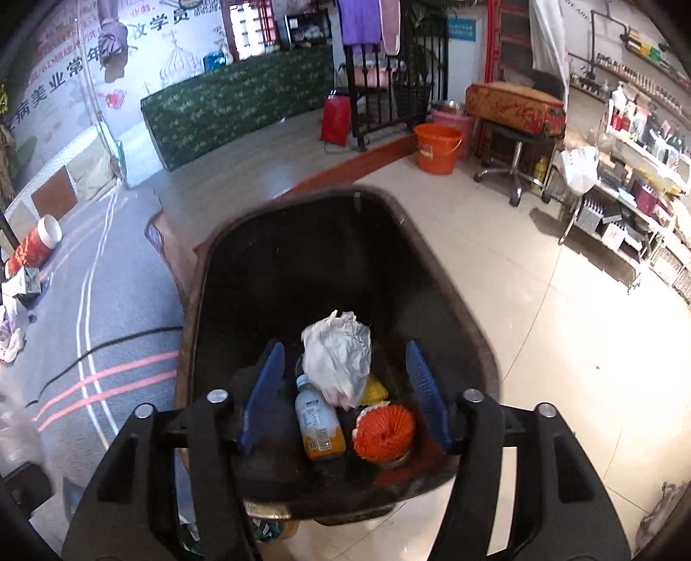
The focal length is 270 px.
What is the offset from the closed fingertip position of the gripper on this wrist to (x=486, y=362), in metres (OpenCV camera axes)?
(0.081, 0.012, 0.008)

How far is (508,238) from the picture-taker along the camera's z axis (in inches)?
41.71

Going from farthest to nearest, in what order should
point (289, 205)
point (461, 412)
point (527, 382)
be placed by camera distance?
point (527, 382)
point (289, 205)
point (461, 412)

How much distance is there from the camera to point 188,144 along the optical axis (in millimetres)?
1755

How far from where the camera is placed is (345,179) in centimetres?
142.5

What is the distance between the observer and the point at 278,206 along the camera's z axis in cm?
29.1

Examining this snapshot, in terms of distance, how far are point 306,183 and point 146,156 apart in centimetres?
195.2

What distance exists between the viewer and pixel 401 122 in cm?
154.1

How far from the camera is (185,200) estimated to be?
1347 mm

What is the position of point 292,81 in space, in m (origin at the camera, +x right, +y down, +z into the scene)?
(-0.538, -1.929, 2.007)

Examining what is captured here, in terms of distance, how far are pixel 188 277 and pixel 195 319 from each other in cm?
5.6

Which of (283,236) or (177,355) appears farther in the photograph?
(283,236)

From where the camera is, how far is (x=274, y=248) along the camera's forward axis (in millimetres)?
320

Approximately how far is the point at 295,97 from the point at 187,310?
8.832ft

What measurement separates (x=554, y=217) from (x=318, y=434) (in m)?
1.579

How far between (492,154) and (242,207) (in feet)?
5.375

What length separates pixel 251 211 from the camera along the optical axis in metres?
0.288

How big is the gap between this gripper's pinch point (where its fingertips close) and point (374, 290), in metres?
0.226

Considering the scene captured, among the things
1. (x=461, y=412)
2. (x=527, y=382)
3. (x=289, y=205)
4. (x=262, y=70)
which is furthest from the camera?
(x=262, y=70)

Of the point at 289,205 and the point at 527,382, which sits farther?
the point at 527,382

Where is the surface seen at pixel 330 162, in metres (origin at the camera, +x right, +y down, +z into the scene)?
(-0.098, -0.665, 1.385)

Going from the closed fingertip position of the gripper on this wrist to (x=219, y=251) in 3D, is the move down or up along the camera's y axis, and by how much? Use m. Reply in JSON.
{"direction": "up", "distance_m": 0.068}

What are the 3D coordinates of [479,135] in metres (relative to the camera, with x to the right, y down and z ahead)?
(0.930, -1.034, 1.517)

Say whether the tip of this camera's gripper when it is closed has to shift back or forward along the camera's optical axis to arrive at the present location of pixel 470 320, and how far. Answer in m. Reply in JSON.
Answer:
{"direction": "forward", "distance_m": 0.030}

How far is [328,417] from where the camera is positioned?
355 millimetres

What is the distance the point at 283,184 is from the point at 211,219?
40.9cm

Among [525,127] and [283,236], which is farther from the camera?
[525,127]
